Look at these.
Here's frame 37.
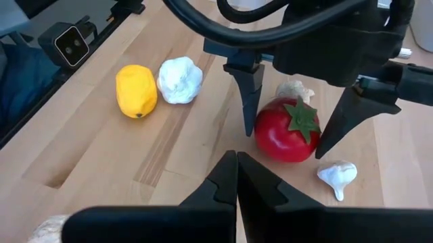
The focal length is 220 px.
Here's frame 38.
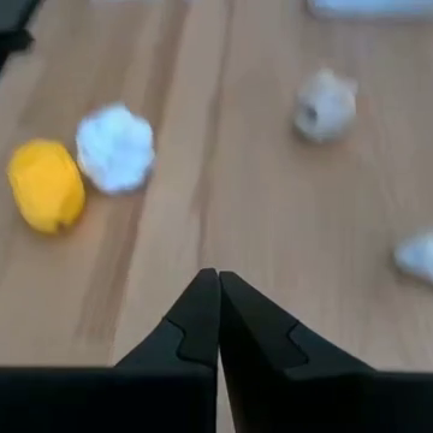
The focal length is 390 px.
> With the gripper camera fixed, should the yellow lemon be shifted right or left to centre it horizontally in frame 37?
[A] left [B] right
B
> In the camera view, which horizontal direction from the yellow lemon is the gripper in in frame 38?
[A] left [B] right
B
